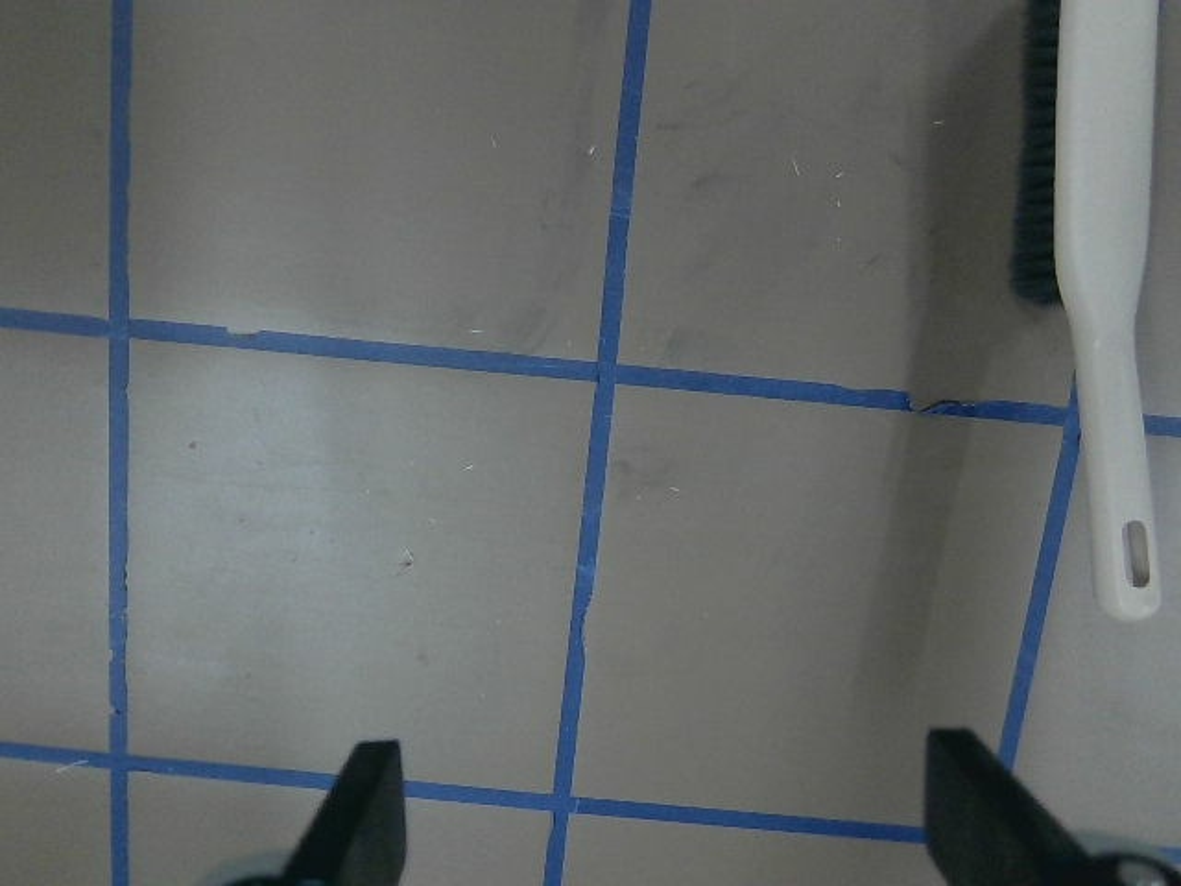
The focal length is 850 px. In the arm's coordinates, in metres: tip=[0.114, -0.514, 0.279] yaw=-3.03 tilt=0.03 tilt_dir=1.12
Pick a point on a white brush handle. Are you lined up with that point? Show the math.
White brush handle: at (1104, 35)
Going straight down, the gripper lands at: (628, 490)
Gap right in the image ≈ 0.198 m
Gap up in the image ≈ 0.200 m
Image right, in the arm's axes = (cos(yaw), sin(yaw)) = (cos(-3.03), sin(-3.03)) = (-0.994, -0.111)
Image up, in the arm's axes = (-sin(yaw), cos(yaw)) = (0.111, -0.994)
Move = gap right · image right + gap up · image up = 0.198 · (-0.994, -0.111) + 0.200 · (0.111, -0.994) = (-0.175, -0.221) m
New position = tip + move = (0.114, -0.514) + (-0.175, -0.221) = (-0.061, -0.735) m
Distance to move = √((-0.175)² + (-0.221)²) = 0.282 m
Lined up (within 0.02 m)? 0.282 ≥ 0.02, so no
